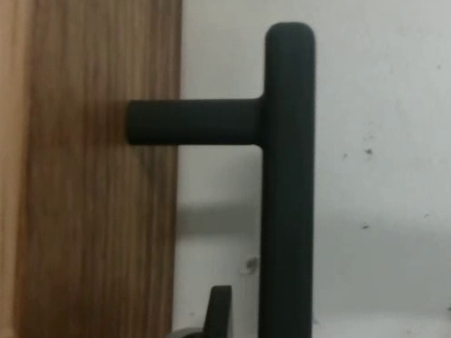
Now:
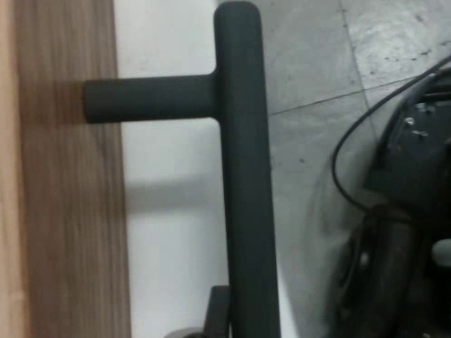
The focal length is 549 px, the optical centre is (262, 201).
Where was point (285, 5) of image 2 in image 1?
out of view
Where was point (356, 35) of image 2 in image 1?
out of view
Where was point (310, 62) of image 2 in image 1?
out of view
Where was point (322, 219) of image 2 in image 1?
out of view
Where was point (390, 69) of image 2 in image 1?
out of view
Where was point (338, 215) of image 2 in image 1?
out of view
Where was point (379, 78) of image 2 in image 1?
out of view
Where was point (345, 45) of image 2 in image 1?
out of view
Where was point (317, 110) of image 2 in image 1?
out of view
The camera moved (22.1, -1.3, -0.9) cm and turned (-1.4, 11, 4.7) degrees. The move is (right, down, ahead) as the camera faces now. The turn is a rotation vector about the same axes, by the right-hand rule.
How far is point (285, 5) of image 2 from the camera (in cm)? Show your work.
Same point in image 1: out of view, so can't triangulate
Estimated depth ~ 73.8 cm
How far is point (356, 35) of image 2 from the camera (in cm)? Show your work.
Same point in image 1: out of view, so can't triangulate
Estimated depth ~ 74.3 cm
